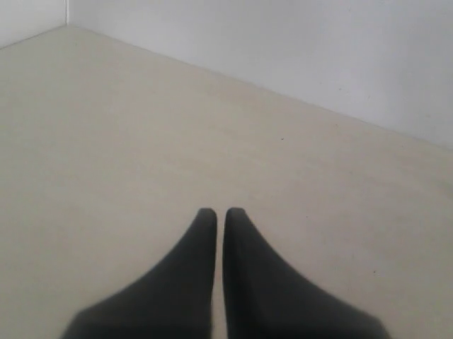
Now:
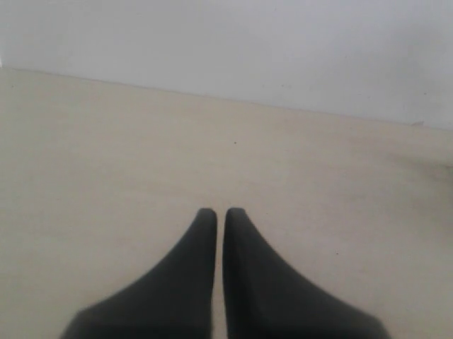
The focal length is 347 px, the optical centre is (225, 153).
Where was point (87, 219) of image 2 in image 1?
[134, 186]
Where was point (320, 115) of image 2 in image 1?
[373, 125]
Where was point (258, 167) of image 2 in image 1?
[304, 166]
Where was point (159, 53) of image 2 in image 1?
[222, 35]
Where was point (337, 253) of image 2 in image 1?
[376, 269]
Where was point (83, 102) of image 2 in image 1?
[141, 71]
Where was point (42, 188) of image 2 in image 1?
[96, 148]
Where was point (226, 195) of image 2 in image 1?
[269, 189]
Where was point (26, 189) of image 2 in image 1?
[81, 145]
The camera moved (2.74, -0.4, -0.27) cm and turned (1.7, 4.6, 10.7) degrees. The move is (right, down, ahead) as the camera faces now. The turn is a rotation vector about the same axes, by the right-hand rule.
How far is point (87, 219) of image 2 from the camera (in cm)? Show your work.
In image 1: (134, 186)
Lens distortion: small
Corrected for the turn = (134, 186) rotated by (-1.7, -4.6, -10.7) degrees = (112, 217)
Disparity in x = 112 - 87 = 25 px
Pixels from centre = 112 - 225 = -113 px
Depth = (focal length * move right - pixels from centre * move ahead) / disparity = (347 * 2.74 - (-113) * (-0.27)) / 25 = (950.78 - 30.51) / 25 = 920.27 / 25 = 36.8 cm
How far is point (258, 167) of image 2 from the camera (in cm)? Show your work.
In image 1: (304, 166)
Lens distortion: small
Corrected for the turn = (304, 166) rotated by (-1.7, -4.6, -10.7) degrees = (277, 164)
Disparity in x = 277 - 258 = 19 px
Pixels from centre = 277 - 225 = 52 px
Depth = (focal length * move right - pixels from centre * move ahead) / disparity = (347 * 2.74 - 52 * (-0.27)) / 19 = (950.78 - (-14.04)) / 19 = 964.82 / 19 = 50.8 cm
